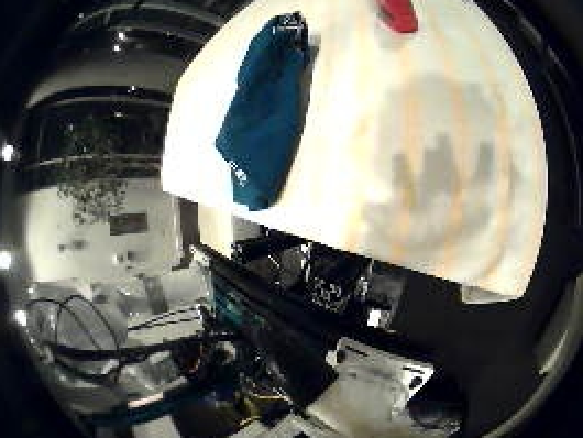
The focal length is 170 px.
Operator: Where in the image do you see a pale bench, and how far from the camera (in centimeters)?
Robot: (436, 181), 14.9 cm
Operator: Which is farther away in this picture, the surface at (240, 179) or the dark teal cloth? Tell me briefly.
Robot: The surface at (240, 179) is the farther one.
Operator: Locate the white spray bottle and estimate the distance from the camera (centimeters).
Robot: I don't see the white spray bottle anywhere in the frame.
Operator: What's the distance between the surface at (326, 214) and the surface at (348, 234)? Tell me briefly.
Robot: Approximately 4.5 cm.
